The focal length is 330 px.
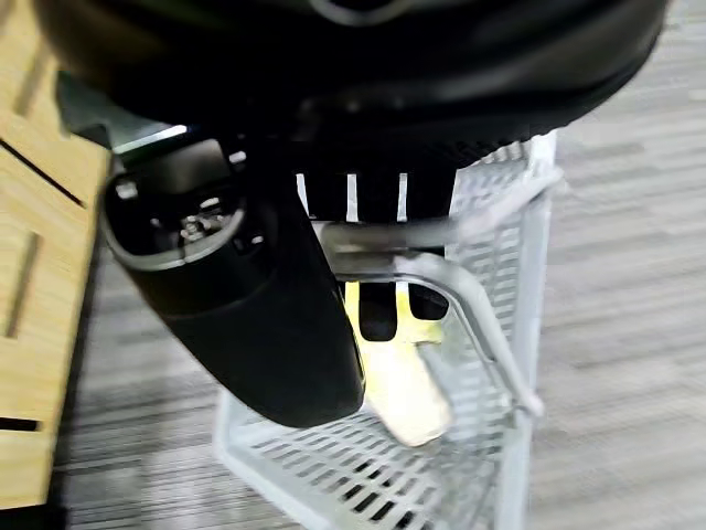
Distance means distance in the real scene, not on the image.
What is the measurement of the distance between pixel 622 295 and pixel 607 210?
0.627 feet

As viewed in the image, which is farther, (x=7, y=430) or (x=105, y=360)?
(x=105, y=360)

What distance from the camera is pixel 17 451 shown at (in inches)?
19.70

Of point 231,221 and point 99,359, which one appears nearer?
point 231,221

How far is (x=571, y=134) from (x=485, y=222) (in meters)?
0.87

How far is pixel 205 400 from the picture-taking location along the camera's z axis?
66.6cm

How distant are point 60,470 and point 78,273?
389 millimetres

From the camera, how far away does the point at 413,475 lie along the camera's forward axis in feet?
0.96

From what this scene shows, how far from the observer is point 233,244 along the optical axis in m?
0.05

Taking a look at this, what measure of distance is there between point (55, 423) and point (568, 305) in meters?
0.93

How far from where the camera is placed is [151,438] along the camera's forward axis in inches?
25.62

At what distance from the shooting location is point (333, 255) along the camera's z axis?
3.72 inches

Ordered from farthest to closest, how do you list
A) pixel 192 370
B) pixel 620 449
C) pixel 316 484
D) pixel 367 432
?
pixel 192 370
pixel 620 449
pixel 367 432
pixel 316 484

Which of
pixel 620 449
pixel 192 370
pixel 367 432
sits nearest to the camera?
pixel 367 432

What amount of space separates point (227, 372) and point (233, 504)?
64.9cm

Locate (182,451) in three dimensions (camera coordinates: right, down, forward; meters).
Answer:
(-0.321, 0.331, 0.629)

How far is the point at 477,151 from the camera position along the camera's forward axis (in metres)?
0.06

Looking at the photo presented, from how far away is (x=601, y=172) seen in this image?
71.5 centimetres

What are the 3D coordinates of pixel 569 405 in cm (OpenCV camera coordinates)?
(34.2, 20.4, 52.4)

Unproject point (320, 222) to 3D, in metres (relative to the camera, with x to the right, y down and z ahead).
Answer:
(-0.009, -0.016, 0.099)

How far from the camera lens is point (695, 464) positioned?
458 millimetres

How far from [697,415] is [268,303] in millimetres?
707
